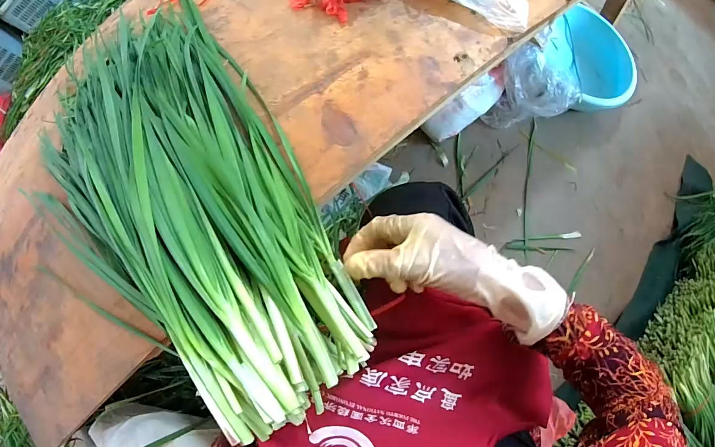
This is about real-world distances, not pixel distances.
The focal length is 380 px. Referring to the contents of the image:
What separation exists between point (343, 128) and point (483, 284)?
17.9 cm

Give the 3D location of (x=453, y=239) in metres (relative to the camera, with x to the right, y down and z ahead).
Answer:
(0.072, 0.011, 0.275)

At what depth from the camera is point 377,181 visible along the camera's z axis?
74.6 cm

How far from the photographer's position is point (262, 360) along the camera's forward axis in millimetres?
194

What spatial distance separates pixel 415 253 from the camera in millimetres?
278

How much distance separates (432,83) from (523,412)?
34.7 centimetres

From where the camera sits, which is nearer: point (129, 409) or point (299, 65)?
point (299, 65)

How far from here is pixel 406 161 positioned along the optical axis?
2.719 ft

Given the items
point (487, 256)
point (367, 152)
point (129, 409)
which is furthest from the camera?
point (129, 409)

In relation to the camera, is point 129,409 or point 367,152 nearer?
point 367,152

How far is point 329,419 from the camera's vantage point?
1.006 feet

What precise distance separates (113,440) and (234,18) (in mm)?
555

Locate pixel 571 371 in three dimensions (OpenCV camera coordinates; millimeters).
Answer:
(189, 122, 268)

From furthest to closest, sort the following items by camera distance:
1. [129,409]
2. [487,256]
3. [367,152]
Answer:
[129,409]
[367,152]
[487,256]

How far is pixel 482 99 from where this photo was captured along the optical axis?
0.733 metres

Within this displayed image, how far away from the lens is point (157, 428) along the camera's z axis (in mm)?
374

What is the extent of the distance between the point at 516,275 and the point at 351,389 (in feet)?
0.609

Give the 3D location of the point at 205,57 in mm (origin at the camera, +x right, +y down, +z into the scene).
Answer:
(-155, -179, 345)

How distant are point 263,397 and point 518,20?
403 mm

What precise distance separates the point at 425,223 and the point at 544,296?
4.23 inches

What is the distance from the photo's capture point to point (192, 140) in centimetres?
28.1

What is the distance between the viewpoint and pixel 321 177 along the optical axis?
0.325 meters
